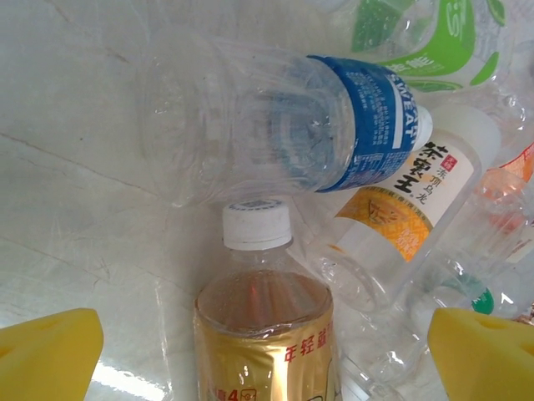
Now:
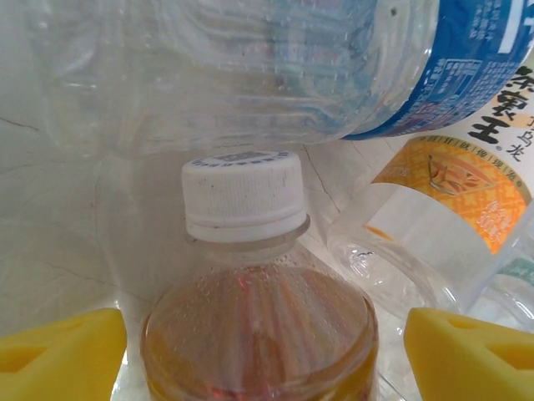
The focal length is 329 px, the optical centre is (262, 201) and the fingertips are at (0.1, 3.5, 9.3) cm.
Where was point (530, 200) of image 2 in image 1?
[431, 228]
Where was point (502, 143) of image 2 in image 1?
[414, 192]
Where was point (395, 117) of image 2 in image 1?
[339, 181]
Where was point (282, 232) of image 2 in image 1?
[277, 245]
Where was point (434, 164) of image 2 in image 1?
[372, 205]
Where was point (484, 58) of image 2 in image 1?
[384, 151]
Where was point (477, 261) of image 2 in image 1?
[397, 266]
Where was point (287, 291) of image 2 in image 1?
[280, 278]
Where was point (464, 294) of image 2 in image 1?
[389, 287]
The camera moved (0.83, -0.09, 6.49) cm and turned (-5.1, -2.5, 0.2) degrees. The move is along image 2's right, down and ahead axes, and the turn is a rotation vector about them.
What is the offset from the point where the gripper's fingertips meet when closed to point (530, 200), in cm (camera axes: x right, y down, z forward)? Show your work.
In image 1: (431, 228)
Lens distortion: small
Corrected for the turn = (431, 228) rotated by (5.1, 2.5, -0.2) degrees = (449, 198)
Shift in x = 449 - 530 = -81 px
Pixels from centre = 449 - 262 = 187 px
Depth = (focal length × move right - pixels from centre × move ahead) / shift = (329 × 0.83 - 187 × 6.49) / (-81) = (273.07 - 1213.63) / (-81) = -940.56 / (-81) = 11.6 cm
Right of the camera ≈ 9.6 cm
Down from the camera ≈ -0.1 cm
Offset = (right, down, depth) - fingertips = (9.6, -0.1, 11.6) - (0.1, 3.5, 9.3) = (9.5, -3.6, 2.3) cm
Between the fingers? no
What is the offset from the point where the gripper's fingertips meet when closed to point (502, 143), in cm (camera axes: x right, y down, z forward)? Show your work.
In image 1: (414, 192)
Lens distortion: small
Corrected for the turn = (414, 192) rotated by (5.1, 2.5, -0.2) degrees = (433, 161)
Shift in x = 433 - 502 = -69 px
Pixels from centre = 433 - 262 = 171 px
Depth = (focal length × move right - pixels from centre × move ahead) / shift = (329 × 0.83 - 171 × 6.49) / (-69) = (273.07 - 1109.79) / (-69) = -836.72 / (-69) = 12.1 cm
Right of the camera ≈ 9.0 cm
Down from the camera ≈ -2.2 cm
Offset = (right, down, depth) - fingertips = (9.0, -2.2, 12.1) - (0.1, 3.5, 9.3) = (8.9, -5.7, 2.8) cm
Between the fingers? no
